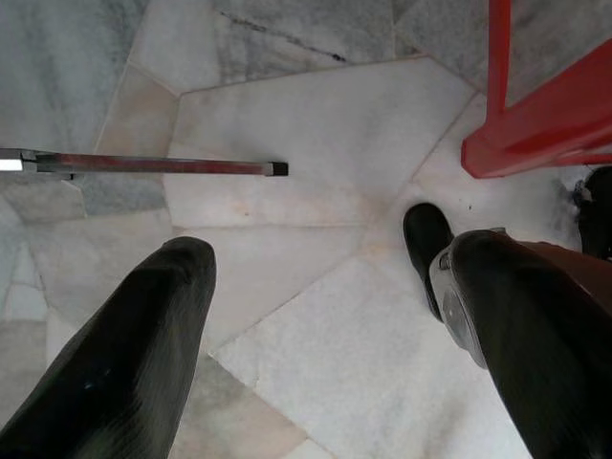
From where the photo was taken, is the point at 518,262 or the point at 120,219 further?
the point at 120,219

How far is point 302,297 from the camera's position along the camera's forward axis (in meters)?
0.655

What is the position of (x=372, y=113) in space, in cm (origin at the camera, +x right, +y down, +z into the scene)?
(9.8, -18.0, 60.4)

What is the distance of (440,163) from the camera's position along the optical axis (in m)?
0.594

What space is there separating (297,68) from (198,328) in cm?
59.1

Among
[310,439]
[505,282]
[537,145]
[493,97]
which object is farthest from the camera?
[310,439]

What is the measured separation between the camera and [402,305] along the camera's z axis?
627mm

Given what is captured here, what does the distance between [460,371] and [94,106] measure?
2.505ft

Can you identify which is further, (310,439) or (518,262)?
(310,439)

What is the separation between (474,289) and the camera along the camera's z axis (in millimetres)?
90

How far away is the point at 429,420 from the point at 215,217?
1.610 ft

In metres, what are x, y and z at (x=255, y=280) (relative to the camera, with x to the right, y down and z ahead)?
(-0.091, 0.088, 0.667)

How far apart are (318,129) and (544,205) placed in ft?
1.165

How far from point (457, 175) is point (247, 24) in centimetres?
40.8

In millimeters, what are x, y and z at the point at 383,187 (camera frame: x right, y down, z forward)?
(118, -65, 613)

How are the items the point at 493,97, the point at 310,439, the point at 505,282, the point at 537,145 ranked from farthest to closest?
the point at 310,439 > the point at 493,97 > the point at 537,145 > the point at 505,282

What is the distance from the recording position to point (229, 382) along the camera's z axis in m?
0.697

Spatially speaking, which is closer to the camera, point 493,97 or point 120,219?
point 493,97

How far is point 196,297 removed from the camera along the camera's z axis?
0.087 metres

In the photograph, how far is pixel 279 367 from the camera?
676mm

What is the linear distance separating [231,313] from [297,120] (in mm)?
347

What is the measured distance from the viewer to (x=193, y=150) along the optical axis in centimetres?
65.8

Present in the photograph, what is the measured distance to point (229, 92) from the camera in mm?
638
